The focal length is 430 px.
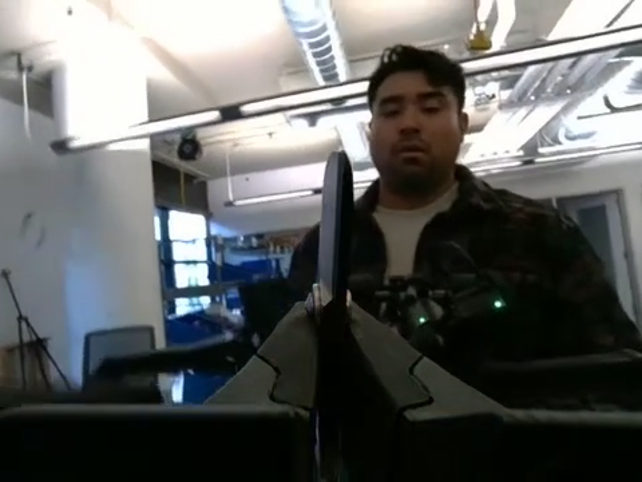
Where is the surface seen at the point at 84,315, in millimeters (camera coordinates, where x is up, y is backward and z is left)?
(-520, -2877, 1650)

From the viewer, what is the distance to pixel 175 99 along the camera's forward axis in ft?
11.85

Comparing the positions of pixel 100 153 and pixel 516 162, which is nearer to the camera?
pixel 100 153

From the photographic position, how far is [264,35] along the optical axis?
121.37 inches

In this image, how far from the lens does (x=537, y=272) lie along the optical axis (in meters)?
0.69

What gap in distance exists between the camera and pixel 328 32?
2.66 m

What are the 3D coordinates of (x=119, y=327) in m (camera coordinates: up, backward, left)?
(-0.548, -2.633, 1.277)

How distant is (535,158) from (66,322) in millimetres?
4768

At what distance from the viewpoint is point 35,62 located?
2839mm

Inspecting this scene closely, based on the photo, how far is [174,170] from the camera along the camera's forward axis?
196.97 inches

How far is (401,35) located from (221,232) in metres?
2.84

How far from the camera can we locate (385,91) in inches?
30.89

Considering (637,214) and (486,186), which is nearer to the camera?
(486,186)

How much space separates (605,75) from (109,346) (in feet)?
13.90

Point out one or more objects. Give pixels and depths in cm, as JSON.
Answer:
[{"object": "dark plaid shirt", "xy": [439, 229], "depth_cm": 77.1}]

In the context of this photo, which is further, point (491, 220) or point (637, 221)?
point (637, 221)

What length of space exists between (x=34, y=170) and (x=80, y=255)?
0.66 meters

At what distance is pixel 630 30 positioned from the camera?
2.25m
